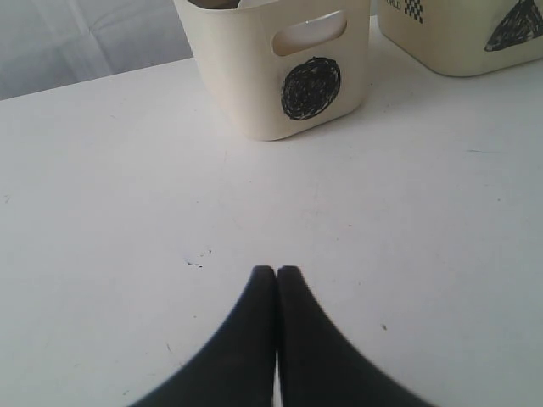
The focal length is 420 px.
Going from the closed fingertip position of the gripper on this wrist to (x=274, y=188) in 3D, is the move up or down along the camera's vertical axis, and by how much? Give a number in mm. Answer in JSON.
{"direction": "up", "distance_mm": 28}

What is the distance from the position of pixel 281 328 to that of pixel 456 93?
0.463 metres

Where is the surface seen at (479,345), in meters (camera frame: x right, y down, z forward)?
(0.124, 0.095, 0.250)

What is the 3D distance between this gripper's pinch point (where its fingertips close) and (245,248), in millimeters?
230

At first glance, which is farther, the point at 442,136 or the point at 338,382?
the point at 442,136

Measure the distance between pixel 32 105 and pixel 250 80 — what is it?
443mm

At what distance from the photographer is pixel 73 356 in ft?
0.957

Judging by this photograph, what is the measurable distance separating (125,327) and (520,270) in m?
0.280

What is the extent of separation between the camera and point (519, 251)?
0.985ft

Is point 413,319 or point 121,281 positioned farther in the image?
point 121,281

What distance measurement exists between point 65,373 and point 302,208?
21.7cm

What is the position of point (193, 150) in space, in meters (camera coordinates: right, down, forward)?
(-0.088, -0.040, 0.484)

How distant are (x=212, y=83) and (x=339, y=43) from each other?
0.158 m

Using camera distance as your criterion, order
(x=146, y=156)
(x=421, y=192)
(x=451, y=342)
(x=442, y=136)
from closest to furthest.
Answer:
(x=451, y=342)
(x=421, y=192)
(x=442, y=136)
(x=146, y=156)

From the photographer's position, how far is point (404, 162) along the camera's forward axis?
0.403 metres

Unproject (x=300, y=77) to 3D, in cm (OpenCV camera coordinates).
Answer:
(3.1, -10.7, 41.7)

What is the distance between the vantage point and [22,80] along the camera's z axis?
747 mm

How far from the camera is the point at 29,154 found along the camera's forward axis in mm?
540

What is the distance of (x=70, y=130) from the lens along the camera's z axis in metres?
0.578

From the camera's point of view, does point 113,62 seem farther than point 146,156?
Yes

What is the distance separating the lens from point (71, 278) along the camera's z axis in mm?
354

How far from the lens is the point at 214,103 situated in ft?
1.854

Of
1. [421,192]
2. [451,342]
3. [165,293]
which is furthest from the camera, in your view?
[421,192]

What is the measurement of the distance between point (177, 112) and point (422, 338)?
16.65 inches

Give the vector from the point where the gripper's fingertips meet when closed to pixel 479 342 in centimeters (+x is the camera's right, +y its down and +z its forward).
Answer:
(12.4, 6.2, 13.3)

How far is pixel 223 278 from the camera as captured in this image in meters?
0.326

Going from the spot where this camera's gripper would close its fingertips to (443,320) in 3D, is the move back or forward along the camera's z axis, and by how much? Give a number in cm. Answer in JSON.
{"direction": "forward", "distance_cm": 14.8}
